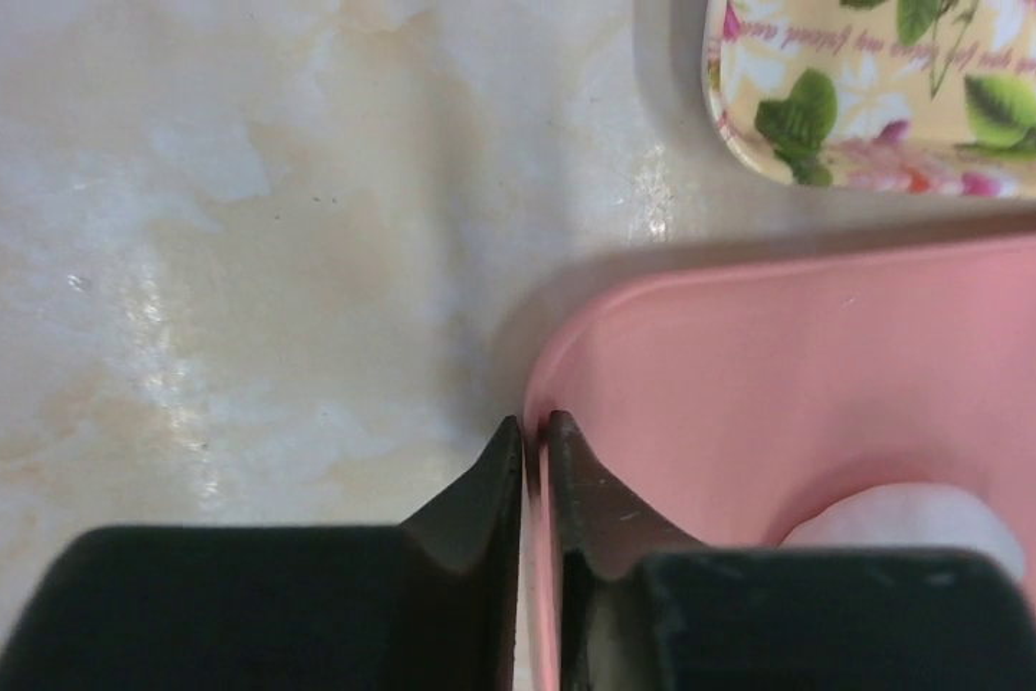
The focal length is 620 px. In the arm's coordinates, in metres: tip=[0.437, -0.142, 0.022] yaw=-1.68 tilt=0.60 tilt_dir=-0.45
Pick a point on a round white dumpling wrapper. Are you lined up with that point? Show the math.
Round white dumpling wrapper: pixel (911, 514)
Where the gripper would land if it went straight down: (535, 421)
Gap right in the image ≈ 0.103 m
Gap up in the image ≈ -0.032 m
Image right, in the arm's axes = (cos(yaw), sin(yaw)) = (cos(-1.68), sin(-1.68)) = (-0.109, -0.994)
Image up, in the arm's axes = (-sin(yaw), cos(yaw)) = (0.994, -0.109)
Move = gap right * image right + gap up * image up = 0.103 * (-0.109, -0.994) + (-0.032) * (0.994, -0.109) = (-0.043, -0.099) m
Goal = tip + move = (0.437, -0.142) + (-0.043, -0.099) = (0.394, -0.241) m
Distance to move = sqrt((-0.043)^2 + (-0.099)^2) = 0.108 m
Lined up (within 0.02 m)? 0.108 >= 0.02, so no
